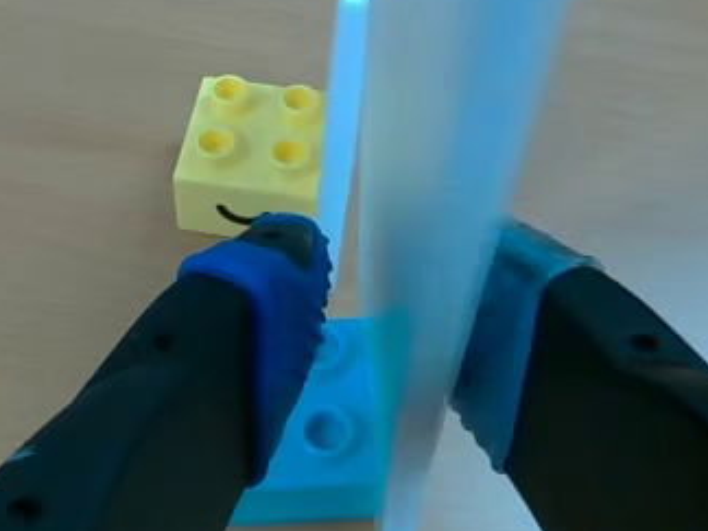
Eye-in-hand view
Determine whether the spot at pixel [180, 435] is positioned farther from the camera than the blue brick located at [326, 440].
No
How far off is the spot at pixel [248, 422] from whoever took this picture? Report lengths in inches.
Somewhere near 4.1 inches.
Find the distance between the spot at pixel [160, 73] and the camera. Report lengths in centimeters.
Approximately 21.7 centimeters.
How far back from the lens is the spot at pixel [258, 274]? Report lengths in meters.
0.103 meters, roughly.
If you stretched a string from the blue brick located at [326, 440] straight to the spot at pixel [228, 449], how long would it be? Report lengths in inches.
That's roughly 1.9 inches.
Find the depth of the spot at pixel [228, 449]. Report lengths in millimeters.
The camera is 98 millimeters from the spot at pixel [228, 449].
